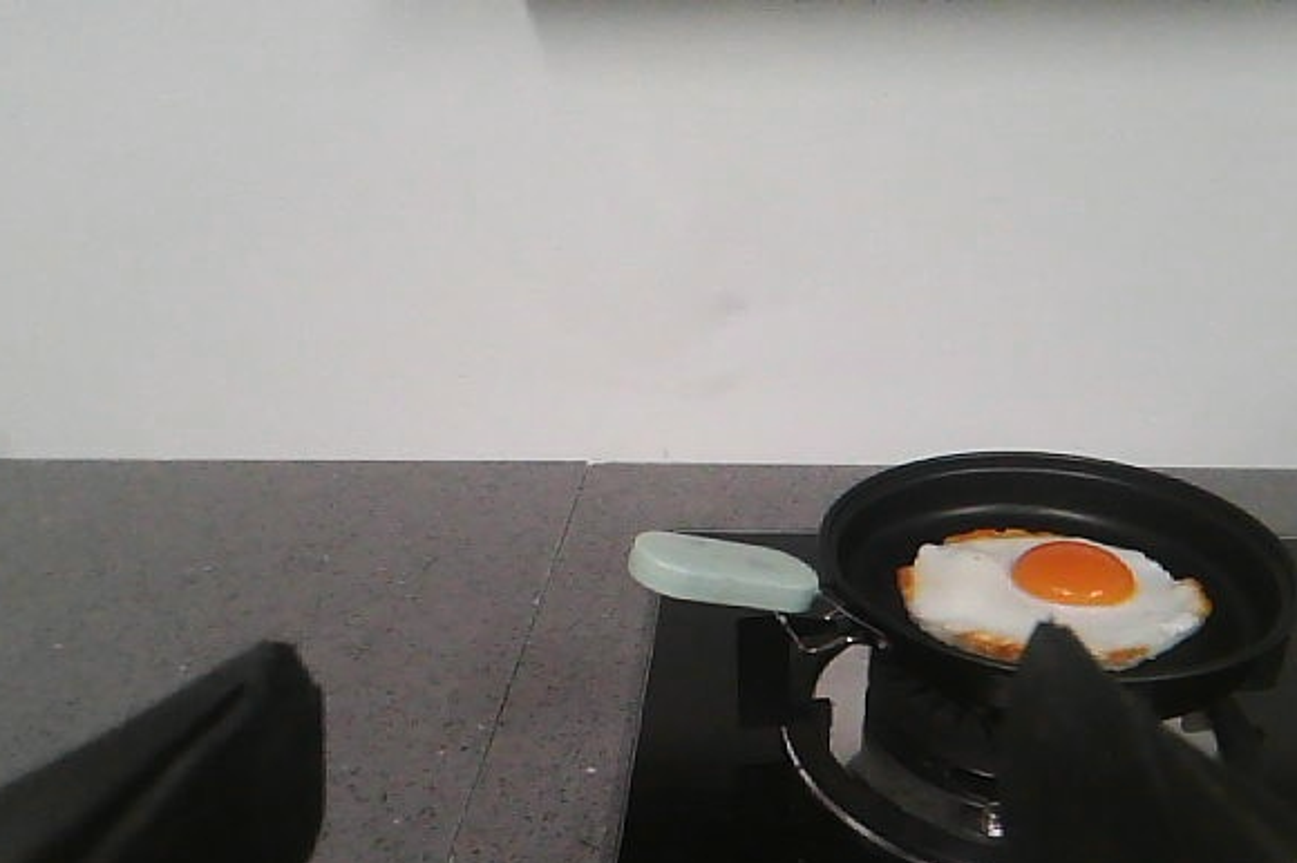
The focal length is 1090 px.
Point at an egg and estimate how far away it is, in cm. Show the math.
Location: (976, 591)
Edges: (901, 586), (1210, 611)
Size in the image = √((1210 - 901)² + (611 - 586)²) = 310 px
Actual size ≈ 10.8 cm
Distance = focal length · actual size / size in the image = 1090 · 10.8 / 310 = 38.0 cm
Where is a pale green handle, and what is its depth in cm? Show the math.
Location: (678, 564)
Edges: (629, 558), (817, 586)
Size in the image = √((817 - 629)² + (586 - 558)²) = 190 px
Actual size ≈ 6.2 cm
Distance = focal length · actual size / size in the image = 1090 · 6.2 / 190 = 35.6 cm
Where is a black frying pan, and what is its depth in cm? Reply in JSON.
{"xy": [1206, 537], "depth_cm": 42.3}
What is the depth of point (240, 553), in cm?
59.6
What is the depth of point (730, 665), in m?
0.489
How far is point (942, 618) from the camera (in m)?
0.391
